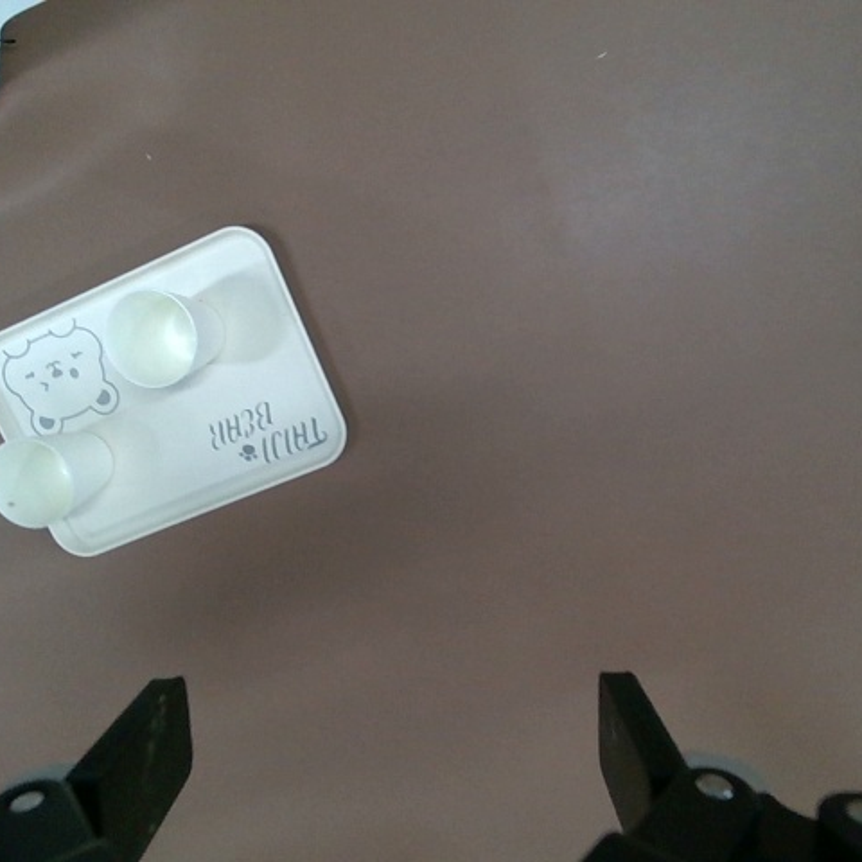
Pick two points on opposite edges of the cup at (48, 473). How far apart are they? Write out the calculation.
Actual size ≈ 7.1 cm
Edges: (45, 437), (54, 521)
Size in pixels = √((54 - 45)² + (521 - 437)²) = 84 px
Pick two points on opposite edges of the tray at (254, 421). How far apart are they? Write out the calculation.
Actual size ≈ 22.6 cm
Edges: (107, 282), (209, 511)
Size in pixels = √((209 - 107)² + (511 - 282)²) = 251 px
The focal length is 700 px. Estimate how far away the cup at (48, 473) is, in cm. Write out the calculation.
Depth = focal length · actual size / size in pixels = 700 · 7.1 / 84 = 59.2 cm
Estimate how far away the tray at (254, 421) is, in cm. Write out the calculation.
Depth = focal length · actual size / size in pixels = 700 · 22.6 / 251 = 63.0 cm
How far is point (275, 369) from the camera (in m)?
0.618
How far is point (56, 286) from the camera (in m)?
0.625
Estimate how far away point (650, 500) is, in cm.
60.9
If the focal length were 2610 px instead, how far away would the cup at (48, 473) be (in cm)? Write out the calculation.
Depth = focal length · actual size / size in pixels = 2610 · 7.1 / 84 = 220.6 cm
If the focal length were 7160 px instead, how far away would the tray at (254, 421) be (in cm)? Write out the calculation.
Depth = focal length · actual size / size in pixels = 7160 · 22.6 / 251 = 644.7 cm
